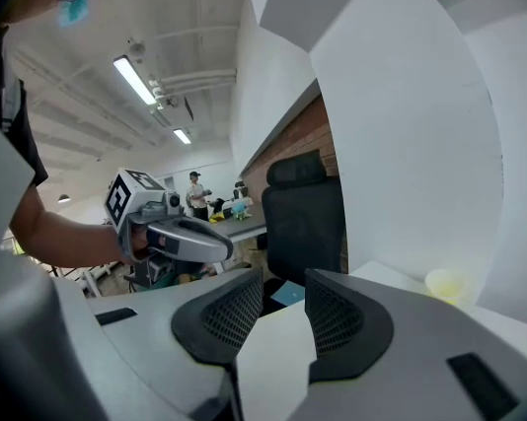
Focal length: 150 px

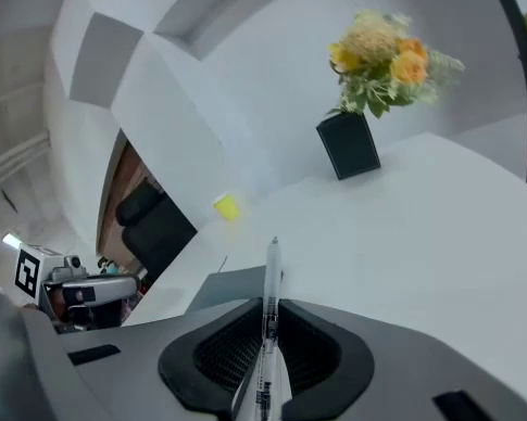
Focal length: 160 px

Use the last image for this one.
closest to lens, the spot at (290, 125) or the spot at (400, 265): spot at (400, 265)
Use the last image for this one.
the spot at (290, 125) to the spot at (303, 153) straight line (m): 0.11
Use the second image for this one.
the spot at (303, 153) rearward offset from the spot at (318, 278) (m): 0.40
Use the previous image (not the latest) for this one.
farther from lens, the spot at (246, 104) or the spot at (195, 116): spot at (195, 116)
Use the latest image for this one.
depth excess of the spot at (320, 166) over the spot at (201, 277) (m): 0.26
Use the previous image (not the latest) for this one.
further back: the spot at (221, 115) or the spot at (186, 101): spot at (221, 115)
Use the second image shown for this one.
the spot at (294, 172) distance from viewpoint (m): 0.61
